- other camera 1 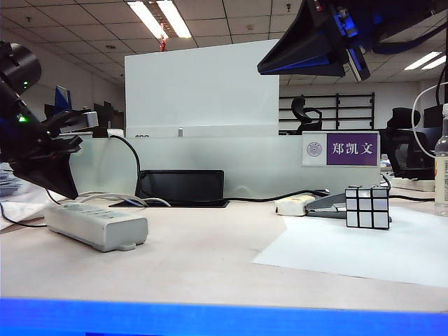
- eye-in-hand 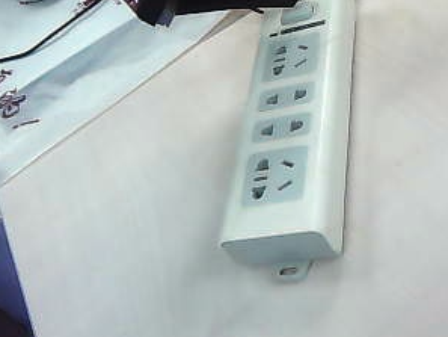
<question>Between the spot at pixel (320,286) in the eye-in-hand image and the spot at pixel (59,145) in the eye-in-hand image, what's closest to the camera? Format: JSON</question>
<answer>{"value": "spot at pixel (320,286) in the eye-in-hand image"}</answer>
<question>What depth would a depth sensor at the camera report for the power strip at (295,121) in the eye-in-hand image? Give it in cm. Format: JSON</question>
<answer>{"value_cm": 37.1}</answer>
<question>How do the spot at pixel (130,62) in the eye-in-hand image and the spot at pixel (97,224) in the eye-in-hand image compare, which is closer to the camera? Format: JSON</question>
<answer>{"value": "spot at pixel (97,224) in the eye-in-hand image"}</answer>
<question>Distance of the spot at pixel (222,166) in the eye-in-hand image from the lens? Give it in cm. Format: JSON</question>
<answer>{"value_cm": 42.6}</answer>
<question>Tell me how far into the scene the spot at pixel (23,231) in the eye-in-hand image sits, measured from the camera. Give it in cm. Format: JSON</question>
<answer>{"value_cm": 47.2}</answer>
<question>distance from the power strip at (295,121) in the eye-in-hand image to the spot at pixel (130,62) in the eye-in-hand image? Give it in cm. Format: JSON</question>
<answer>{"value_cm": 19.7}</answer>
